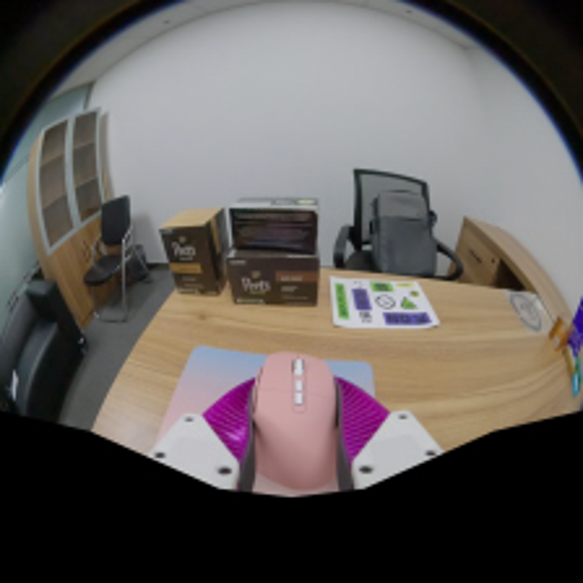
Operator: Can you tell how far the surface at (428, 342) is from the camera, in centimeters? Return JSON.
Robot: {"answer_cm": 32.4}
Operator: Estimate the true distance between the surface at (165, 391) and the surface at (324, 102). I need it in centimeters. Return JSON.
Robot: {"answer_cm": 159.1}
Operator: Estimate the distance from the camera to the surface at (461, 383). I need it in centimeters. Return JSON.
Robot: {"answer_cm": 25.1}
